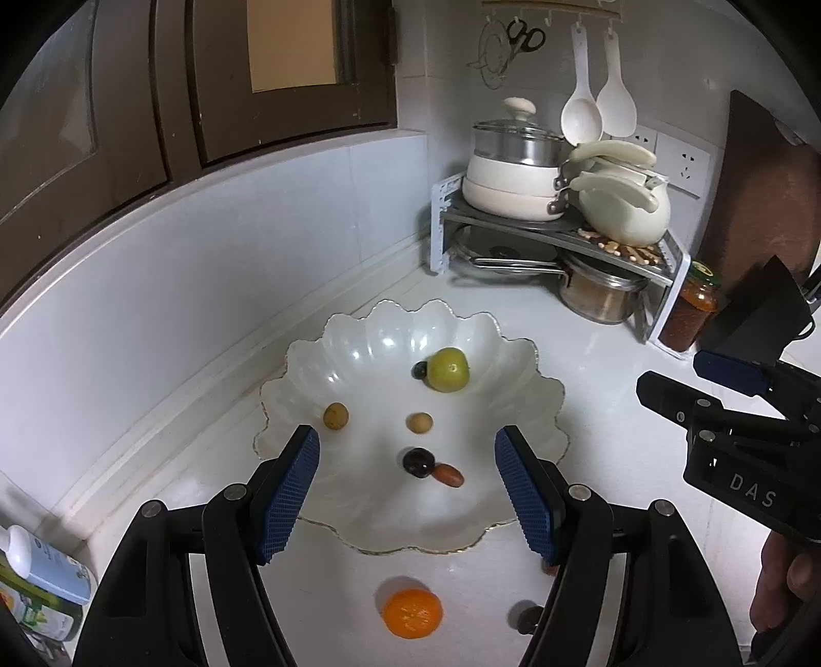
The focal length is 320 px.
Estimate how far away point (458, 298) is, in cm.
50.1
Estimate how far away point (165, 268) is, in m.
0.233
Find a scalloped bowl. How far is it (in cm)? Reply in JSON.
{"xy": [377, 508], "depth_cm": 25.2}
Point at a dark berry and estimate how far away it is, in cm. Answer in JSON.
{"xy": [417, 462], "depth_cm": 26.6}
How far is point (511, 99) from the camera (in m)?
0.339
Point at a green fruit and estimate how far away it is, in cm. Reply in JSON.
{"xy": [449, 373], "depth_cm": 32.6}
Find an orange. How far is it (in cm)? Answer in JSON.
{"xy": [411, 614], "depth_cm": 16.4}
